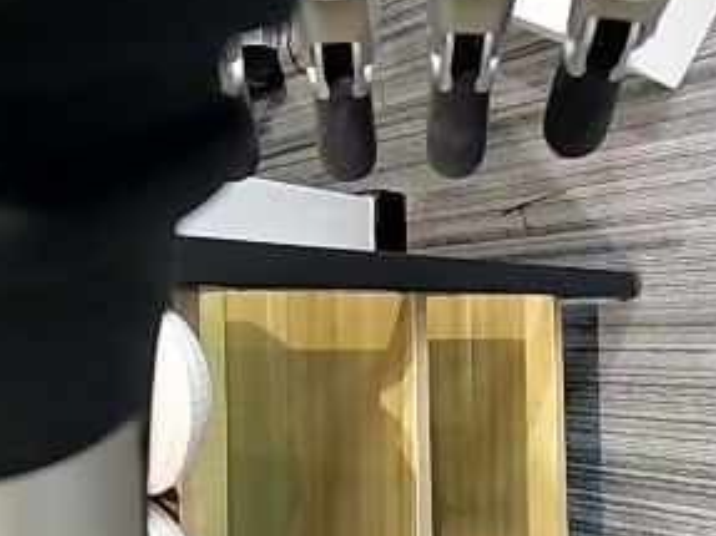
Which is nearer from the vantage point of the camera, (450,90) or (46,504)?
(46,504)

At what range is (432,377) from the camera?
0.76m

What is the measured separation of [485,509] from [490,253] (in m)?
0.27

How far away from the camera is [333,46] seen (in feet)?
0.51

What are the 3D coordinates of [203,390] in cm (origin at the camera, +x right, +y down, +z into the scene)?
(-7.5, 6.0, 37.8)

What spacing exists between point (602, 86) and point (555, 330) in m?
0.54

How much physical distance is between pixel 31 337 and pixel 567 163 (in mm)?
776

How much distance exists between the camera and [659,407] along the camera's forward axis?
28.01 inches

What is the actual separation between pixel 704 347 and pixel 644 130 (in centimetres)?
20.1

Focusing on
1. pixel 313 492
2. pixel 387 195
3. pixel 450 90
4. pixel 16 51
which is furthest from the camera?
pixel 387 195

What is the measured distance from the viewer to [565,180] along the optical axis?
0.79 meters

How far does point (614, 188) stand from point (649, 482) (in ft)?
0.89

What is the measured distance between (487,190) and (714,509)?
0.38m

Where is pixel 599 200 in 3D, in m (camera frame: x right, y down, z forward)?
(0.227, -0.062, 0.762)

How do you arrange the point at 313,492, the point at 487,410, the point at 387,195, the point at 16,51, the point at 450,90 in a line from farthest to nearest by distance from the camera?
1. the point at 387,195
2. the point at 487,410
3. the point at 313,492
4. the point at 450,90
5. the point at 16,51

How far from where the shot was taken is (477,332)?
2.385ft

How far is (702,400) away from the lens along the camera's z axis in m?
0.69

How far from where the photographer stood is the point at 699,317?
69.1cm

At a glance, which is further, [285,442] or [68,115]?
[285,442]

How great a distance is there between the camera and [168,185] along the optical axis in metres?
0.06

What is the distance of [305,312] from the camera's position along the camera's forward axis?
0.62 meters

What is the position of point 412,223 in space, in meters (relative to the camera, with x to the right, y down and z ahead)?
(0.064, -0.052, 0.926)
